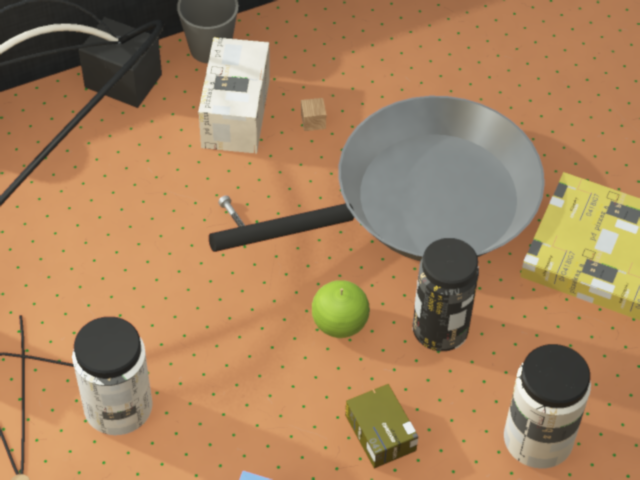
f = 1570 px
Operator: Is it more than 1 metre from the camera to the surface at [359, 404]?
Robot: yep
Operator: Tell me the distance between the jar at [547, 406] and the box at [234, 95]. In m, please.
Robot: 0.56
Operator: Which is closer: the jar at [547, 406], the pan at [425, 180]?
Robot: jar
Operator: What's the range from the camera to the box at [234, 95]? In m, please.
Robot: 1.86
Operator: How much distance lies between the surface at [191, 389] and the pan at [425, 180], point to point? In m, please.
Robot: 0.39
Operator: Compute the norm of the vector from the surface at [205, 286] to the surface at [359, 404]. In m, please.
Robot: 0.24
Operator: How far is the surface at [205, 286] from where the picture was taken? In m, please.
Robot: 1.79
